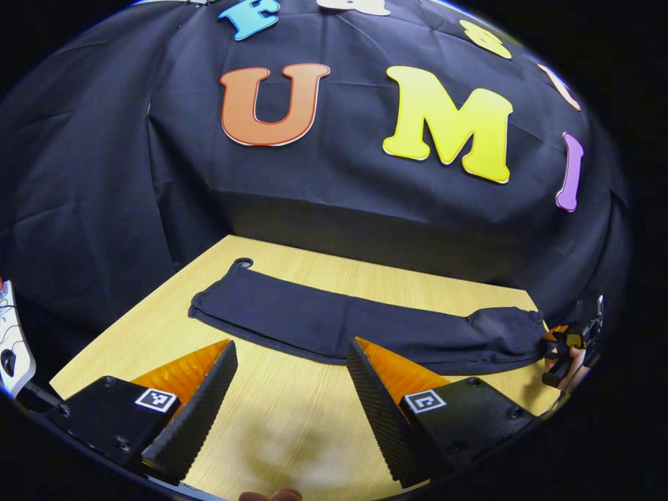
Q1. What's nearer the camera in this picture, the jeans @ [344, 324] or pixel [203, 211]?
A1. The jeans @ [344, 324]

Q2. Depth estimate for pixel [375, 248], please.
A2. 653 mm

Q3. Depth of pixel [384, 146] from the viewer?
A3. 487 mm

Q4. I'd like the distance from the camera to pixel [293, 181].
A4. 552 mm

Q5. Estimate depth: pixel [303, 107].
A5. 458 mm

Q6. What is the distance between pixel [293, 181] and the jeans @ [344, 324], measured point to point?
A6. 401 mm

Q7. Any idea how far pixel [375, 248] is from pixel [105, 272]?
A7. 894 mm

